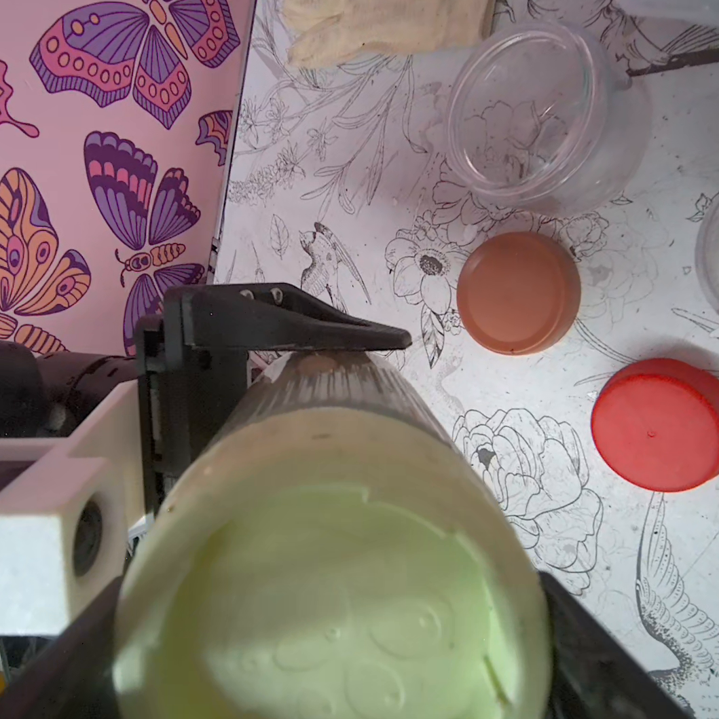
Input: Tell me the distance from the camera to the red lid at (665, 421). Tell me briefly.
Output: 25.7 cm or so.
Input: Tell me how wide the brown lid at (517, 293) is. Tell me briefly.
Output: About 8.3 cm.
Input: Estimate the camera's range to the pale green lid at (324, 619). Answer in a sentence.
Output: It's 8.0 cm away.
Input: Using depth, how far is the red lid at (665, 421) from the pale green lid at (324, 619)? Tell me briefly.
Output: Looks like 25.9 cm.
